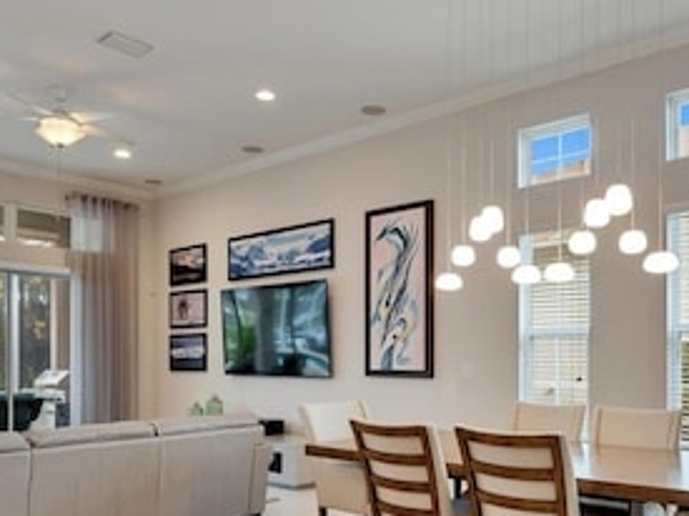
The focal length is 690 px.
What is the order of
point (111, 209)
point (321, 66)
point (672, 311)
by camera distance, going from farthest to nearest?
1. point (111, 209)
2. point (321, 66)
3. point (672, 311)

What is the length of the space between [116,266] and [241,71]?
3.94 meters

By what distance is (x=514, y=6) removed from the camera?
14.2 feet

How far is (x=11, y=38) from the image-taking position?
498 cm

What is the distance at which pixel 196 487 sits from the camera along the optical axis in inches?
177

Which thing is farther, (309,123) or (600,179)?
(309,123)

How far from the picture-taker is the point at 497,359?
208 inches

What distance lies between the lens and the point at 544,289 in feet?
16.8

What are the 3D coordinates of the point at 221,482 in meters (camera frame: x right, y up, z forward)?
(-0.81, -1.53, 4.64)

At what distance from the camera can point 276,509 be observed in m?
5.23

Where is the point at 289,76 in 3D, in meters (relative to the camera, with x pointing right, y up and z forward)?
(-0.38, 1.34, 5.50)

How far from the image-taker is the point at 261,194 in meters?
7.70

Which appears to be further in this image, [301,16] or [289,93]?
[289,93]

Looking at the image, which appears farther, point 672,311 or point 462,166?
point 462,166

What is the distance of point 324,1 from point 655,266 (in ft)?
8.28

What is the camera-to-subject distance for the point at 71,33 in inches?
192

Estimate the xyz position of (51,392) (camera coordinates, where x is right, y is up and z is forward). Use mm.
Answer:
(-3247, -1546, 7993)

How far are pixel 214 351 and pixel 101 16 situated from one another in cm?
430

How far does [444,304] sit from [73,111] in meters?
3.55

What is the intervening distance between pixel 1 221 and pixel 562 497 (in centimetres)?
715

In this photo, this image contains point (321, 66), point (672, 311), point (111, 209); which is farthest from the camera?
point (111, 209)

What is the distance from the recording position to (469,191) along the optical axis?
5630 millimetres

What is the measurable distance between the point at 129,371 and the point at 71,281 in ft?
4.02
